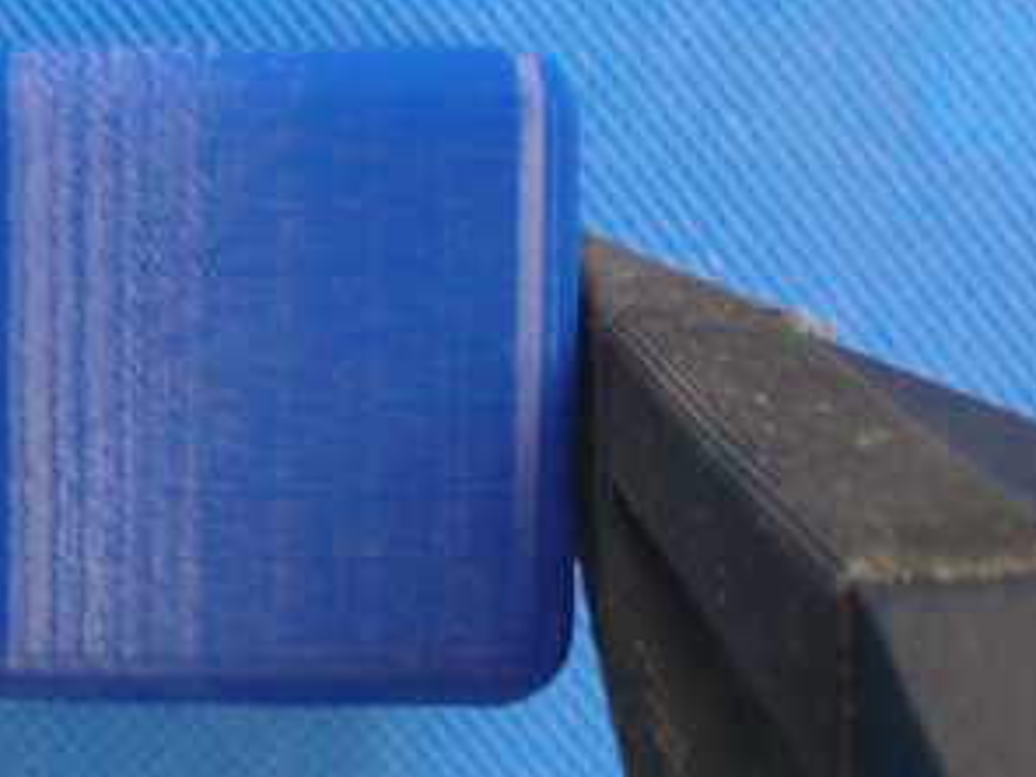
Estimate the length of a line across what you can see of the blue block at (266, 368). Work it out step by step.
Real size ≈ 3.8 cm
Endpoints: (266, 57), (266, 698)
Apparent size = 698 - 57 = 641 px
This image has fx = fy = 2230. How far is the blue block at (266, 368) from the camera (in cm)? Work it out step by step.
Depth = focal length × real size / apparent size = 2230 × 3.8 / 641 = 13.2 cm
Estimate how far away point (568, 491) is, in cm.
13.5
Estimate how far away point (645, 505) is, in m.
0.13
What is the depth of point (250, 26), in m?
0.18
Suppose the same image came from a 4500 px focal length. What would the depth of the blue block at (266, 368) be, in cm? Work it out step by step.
Depth = focal length × real size / apparent size = 4500 × 3.8 / 641 = 26.7 cm
